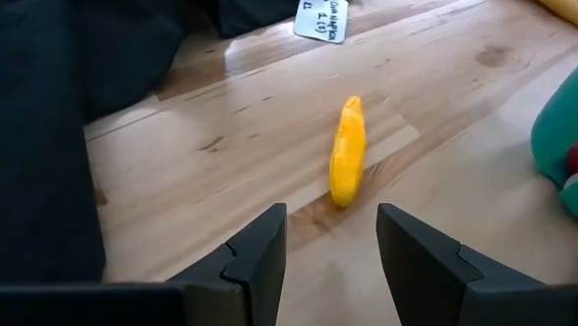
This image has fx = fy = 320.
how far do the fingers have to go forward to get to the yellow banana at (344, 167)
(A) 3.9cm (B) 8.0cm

A

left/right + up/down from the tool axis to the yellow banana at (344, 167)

right: 0.6cm, up: 0.4cm

